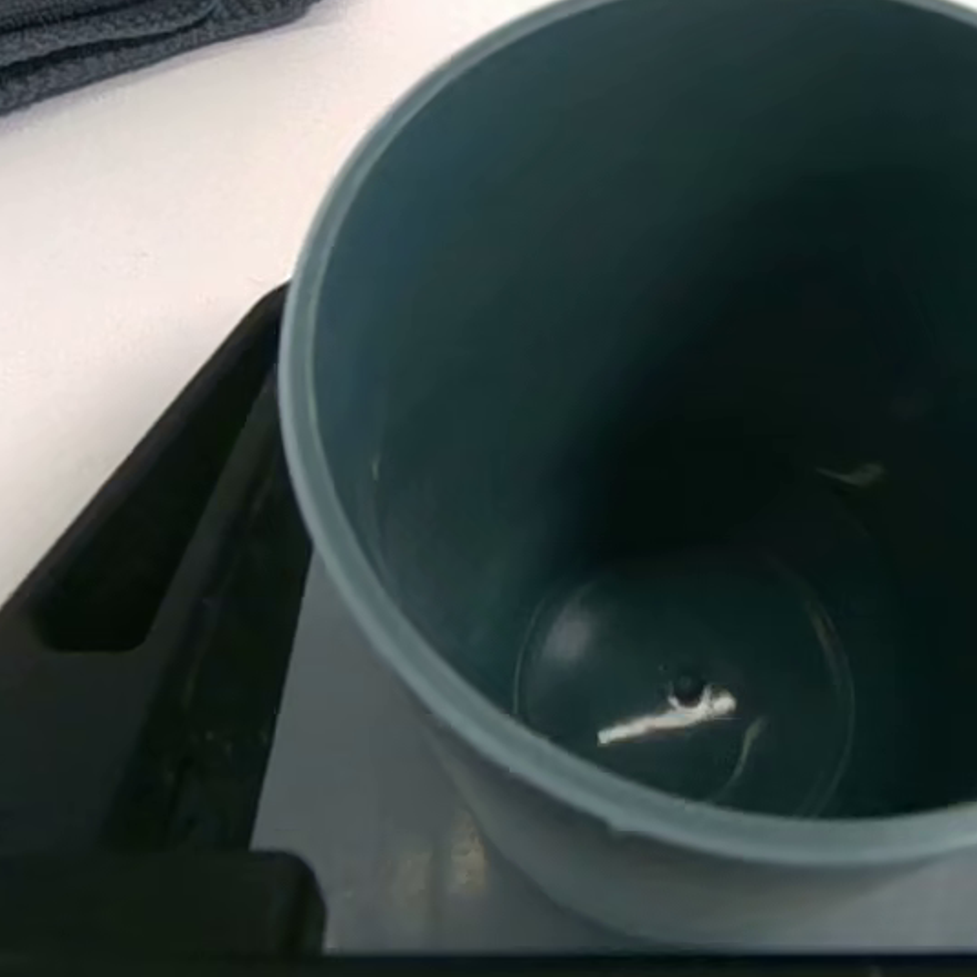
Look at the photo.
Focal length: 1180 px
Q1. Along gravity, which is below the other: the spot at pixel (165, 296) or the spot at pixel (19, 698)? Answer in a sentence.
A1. The spot at pixel (165, 296) is lower.

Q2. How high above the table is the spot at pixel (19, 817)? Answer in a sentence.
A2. It's 4.2 inches up.

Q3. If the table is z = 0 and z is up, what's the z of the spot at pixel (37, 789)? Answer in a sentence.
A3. It's 4.2 inches up.

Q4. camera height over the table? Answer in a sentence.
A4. The camera is at 6.9 inches.

